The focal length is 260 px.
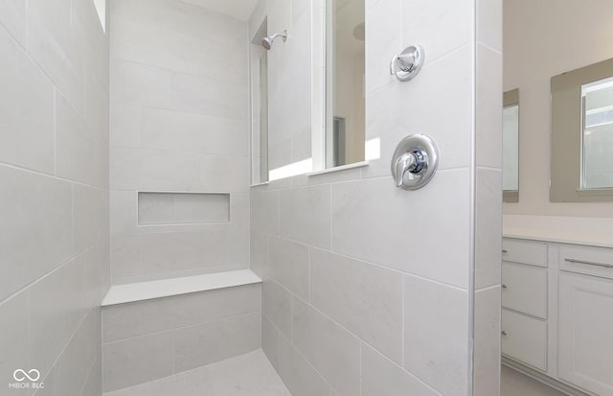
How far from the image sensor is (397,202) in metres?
0.81

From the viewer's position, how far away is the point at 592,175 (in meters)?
1.25

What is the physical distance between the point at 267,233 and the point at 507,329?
1.45m

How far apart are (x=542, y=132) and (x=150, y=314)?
2494mm

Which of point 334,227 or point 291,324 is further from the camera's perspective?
point 291,324

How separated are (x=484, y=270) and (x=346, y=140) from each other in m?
0.77

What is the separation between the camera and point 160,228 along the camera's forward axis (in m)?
1.96

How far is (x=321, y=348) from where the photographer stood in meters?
1.23

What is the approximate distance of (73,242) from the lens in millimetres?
1014

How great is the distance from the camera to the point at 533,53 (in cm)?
135

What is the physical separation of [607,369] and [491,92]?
1.41 m

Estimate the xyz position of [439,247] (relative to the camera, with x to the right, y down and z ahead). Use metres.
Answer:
(0.36, 0.13, 0.69)

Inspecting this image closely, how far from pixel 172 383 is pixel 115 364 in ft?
1.16

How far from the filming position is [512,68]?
50.9 inches

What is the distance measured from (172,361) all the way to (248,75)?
7.35ft

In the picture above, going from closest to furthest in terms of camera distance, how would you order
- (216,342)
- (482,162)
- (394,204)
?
(482,162), (394,204), (216,342)

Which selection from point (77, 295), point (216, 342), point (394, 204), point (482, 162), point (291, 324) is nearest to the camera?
point (482, 162)

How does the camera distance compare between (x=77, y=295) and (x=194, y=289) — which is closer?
(x=77, y=295)

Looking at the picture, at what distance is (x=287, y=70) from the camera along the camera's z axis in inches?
62.2

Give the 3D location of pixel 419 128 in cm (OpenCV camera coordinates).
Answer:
(33, -20, 75)

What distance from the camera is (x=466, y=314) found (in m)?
0.63

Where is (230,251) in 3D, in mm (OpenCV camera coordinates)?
(-643, 453, 2184)

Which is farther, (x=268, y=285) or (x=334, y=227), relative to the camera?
(x=268, y=285)
